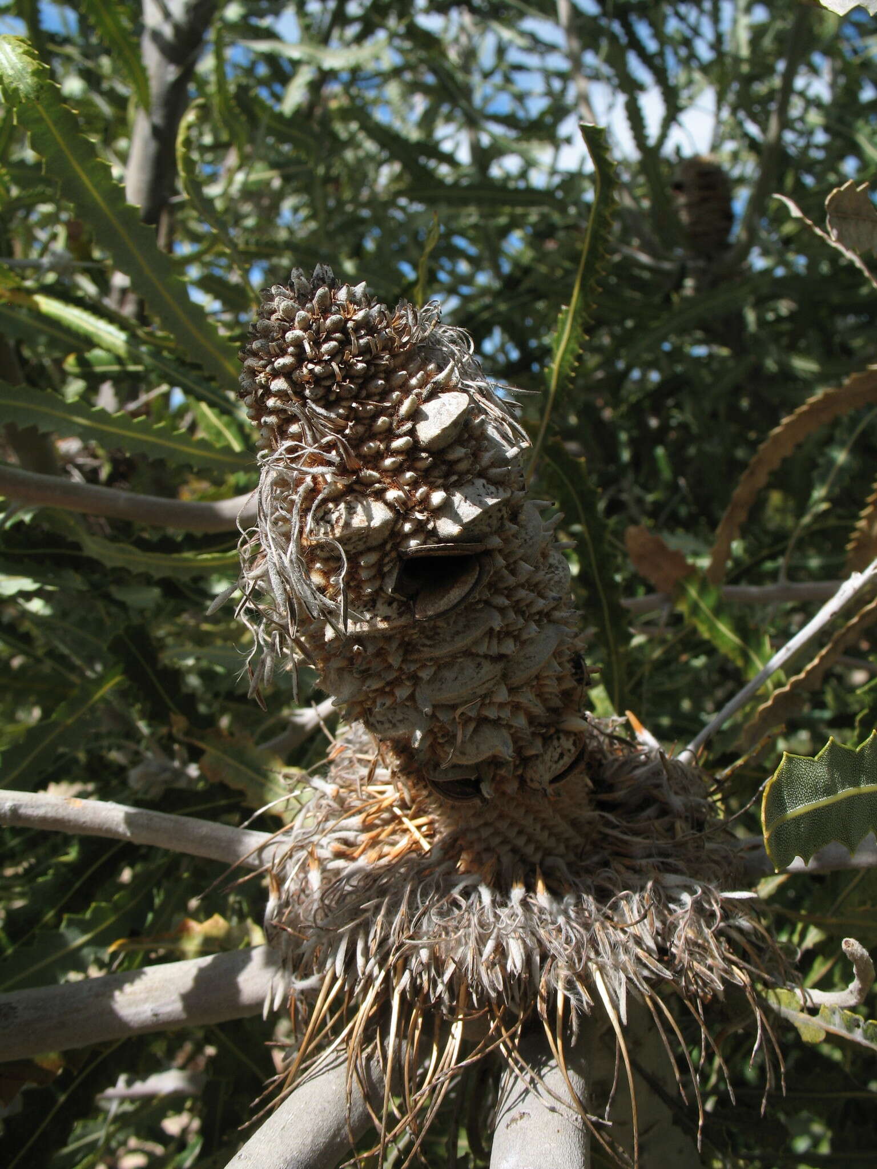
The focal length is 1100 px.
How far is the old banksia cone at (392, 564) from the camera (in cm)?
19.1
